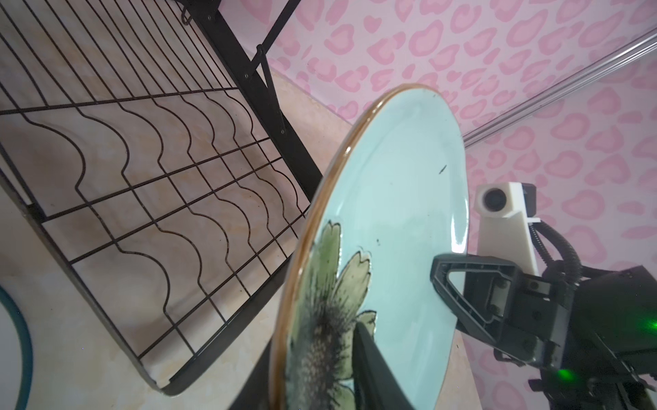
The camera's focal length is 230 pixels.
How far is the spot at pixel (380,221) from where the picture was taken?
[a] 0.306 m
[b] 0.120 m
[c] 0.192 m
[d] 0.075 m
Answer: [b]
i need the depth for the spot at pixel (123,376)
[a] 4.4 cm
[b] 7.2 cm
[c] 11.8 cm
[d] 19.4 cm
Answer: [d]
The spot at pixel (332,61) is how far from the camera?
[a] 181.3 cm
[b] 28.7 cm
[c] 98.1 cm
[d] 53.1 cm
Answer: [d]
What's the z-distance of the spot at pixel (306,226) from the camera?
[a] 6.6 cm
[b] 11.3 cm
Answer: [a]
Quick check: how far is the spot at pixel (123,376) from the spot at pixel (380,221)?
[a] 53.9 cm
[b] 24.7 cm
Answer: [b]
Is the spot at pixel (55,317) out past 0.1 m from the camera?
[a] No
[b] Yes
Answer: [b]
